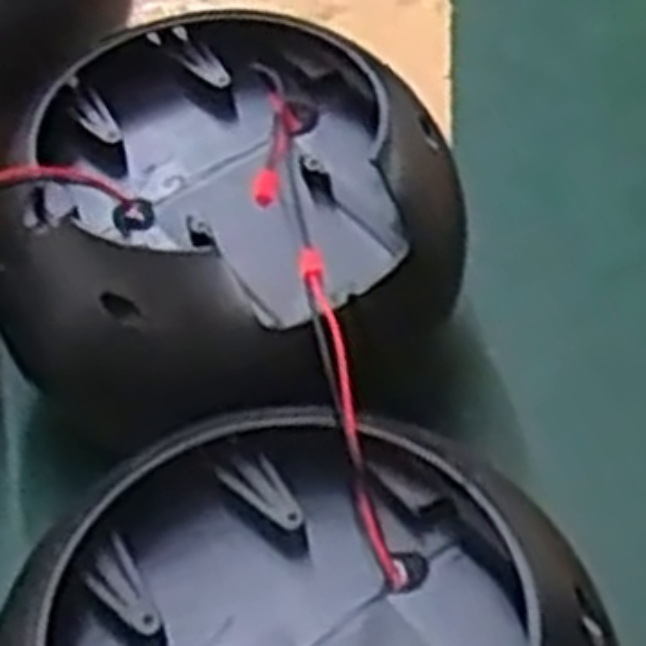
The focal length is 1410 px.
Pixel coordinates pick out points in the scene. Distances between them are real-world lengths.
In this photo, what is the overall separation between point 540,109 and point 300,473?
22.7cm

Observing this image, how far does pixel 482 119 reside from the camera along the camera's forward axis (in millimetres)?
498

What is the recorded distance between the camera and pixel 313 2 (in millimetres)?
547

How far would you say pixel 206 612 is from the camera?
297 mm

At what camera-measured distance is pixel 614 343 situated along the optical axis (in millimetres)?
435

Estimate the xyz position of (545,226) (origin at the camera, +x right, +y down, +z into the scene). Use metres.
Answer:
(0.074, -0.032, 0.467)

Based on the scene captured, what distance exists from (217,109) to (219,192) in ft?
0.11

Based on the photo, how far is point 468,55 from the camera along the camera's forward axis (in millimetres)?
516

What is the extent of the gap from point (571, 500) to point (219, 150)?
137 mm

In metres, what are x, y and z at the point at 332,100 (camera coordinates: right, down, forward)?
(0.003, -0.064, 0.400)

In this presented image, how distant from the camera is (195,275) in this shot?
1.123 feet

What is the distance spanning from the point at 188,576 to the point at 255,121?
14.9 centimetres

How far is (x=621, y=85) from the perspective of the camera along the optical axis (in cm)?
50.4

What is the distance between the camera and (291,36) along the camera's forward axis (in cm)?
40.2

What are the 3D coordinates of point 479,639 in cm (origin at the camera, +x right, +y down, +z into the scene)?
(3.1, 6.3, 29.0)

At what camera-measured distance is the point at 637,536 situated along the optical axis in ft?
1.27
